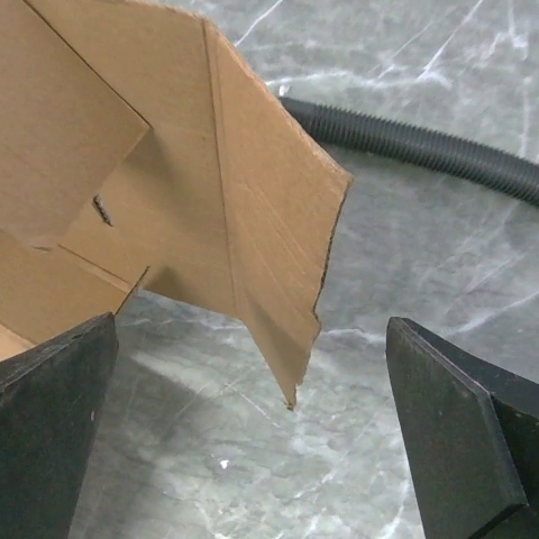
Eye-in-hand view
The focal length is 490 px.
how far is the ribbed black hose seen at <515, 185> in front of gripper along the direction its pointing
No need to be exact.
Still 16 cm.
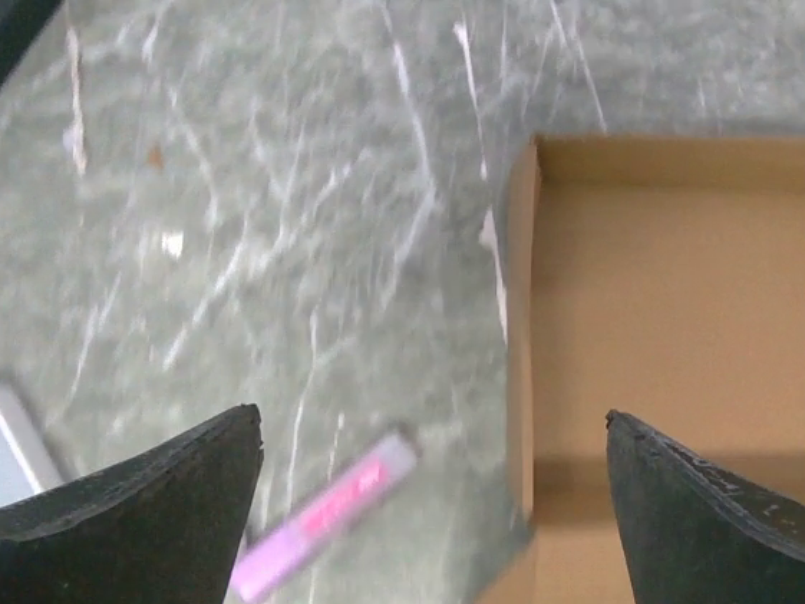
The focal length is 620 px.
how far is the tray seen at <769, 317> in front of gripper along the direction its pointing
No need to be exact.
Still 17 cm.
